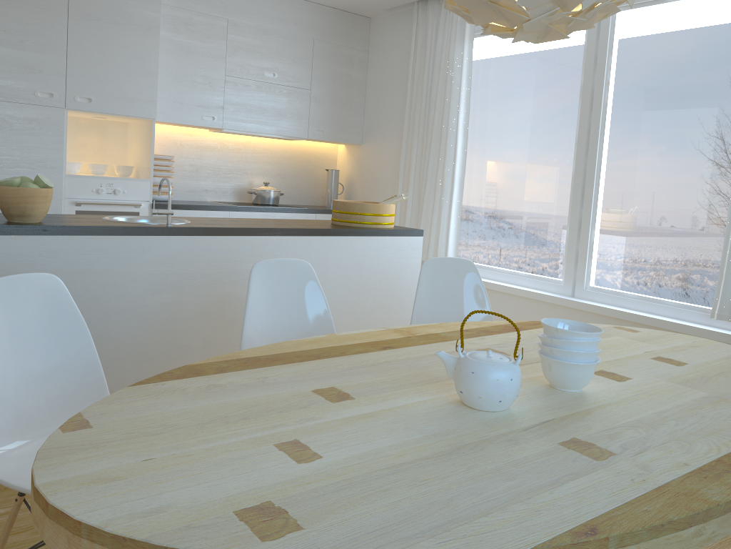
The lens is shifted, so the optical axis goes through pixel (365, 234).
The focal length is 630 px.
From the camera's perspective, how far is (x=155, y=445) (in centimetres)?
109

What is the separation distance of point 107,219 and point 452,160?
2.77 metres

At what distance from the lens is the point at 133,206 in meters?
4.47

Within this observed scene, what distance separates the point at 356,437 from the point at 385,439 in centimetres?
5

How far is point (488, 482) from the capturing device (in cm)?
104

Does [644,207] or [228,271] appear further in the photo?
[644,207]

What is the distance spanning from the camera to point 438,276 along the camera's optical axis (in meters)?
2.77

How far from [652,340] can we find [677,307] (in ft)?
5.47

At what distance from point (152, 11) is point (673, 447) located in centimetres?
426

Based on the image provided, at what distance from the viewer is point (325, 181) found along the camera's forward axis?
613 centimetres

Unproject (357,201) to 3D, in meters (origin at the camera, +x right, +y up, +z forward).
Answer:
(-0.05, 0.20, 3.95)

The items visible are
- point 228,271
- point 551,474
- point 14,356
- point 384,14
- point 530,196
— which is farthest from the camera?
point 384,14

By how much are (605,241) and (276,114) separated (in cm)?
281

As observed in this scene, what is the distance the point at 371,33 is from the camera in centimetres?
577

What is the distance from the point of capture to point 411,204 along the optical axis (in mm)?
5214

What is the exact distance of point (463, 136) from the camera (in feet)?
15.8

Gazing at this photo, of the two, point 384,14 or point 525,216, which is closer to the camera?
point 525,216

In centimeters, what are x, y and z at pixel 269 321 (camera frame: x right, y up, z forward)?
(-35, -31, 229)

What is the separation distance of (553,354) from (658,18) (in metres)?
3.01

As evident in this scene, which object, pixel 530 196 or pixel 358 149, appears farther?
pixel 358 149

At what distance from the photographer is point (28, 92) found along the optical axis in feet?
13.1

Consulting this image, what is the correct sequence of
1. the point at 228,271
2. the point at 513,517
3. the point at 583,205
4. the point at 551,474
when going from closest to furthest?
the point at 513,517 < the point at 551,474 < the point at 228,271 < the point at 583,205

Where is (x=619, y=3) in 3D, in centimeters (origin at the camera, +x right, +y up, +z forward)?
(63, 57, 157)
